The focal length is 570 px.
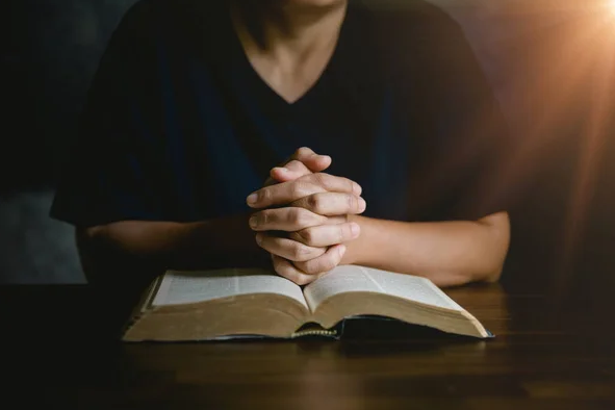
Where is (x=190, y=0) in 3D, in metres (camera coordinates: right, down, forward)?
(-0.26, -0.46, 1.30)

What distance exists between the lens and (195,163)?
127 cm

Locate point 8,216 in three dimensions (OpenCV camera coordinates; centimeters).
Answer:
(-68, 3, 131)

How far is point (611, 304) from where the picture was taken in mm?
833

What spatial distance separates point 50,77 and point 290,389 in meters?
1.08

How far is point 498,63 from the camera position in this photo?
138cm

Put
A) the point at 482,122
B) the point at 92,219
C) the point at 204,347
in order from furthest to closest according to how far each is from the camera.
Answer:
the point at 482,122 → the point at 92,219 → the point at 204,347

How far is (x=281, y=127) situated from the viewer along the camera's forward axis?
49.1 inches

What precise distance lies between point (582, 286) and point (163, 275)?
0.97 meters

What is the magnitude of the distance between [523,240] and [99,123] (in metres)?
1.02

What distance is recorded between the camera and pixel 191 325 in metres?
0.61

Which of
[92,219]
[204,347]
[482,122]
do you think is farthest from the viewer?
[482,122]

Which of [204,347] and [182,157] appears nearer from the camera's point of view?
[204,347]

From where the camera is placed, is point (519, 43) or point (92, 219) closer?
point (92, 219)

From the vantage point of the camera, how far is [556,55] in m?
1.37

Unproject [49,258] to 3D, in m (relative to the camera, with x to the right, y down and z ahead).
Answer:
(-0.59, 0.12, 1.32)

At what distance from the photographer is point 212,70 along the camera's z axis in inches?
49.0

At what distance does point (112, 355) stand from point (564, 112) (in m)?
1.17

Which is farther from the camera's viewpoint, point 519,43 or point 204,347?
point 519,43

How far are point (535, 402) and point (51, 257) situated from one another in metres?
1.15

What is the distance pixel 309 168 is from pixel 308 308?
31cm

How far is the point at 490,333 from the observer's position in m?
0.66

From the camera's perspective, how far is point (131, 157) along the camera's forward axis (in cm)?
119
